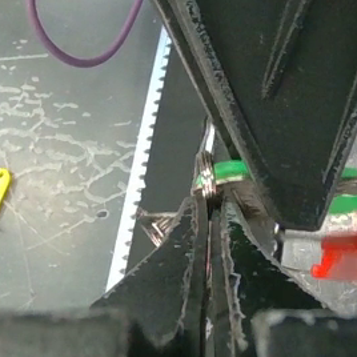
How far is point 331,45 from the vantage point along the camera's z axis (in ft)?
0.424

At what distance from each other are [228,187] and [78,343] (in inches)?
4.36

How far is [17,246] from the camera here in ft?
1.611

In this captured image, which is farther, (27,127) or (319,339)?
(27,127)

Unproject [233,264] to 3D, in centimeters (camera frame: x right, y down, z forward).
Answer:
(0.9, 1.4, 9.7)

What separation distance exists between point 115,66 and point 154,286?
0.443 m

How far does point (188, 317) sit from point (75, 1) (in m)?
0.528

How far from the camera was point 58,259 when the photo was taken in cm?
47.3

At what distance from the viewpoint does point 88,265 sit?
45.9cm

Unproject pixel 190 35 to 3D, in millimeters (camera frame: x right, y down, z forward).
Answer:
(3, -31, 124)

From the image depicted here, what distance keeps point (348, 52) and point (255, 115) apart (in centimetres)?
2.6

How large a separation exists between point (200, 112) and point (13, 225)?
18.5cm

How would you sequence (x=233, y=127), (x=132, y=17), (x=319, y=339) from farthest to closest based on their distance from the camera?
1. (x=132, y=17)
2. (x=233, y=127)
3. (x=319, y=339)

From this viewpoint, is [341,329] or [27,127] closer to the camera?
[341,329]

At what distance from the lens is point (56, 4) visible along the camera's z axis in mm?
566

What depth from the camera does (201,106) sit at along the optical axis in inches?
18.23

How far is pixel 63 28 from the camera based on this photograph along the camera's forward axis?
553 millimetres

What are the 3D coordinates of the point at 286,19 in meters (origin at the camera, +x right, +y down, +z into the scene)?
(0.024, -0.036, 0.126)

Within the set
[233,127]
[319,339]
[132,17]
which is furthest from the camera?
[132,17]

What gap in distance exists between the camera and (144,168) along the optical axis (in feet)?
1.535

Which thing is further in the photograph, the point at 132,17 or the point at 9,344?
the point at 132,17

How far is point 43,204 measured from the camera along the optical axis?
0.495m

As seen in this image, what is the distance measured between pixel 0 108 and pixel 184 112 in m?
0.190
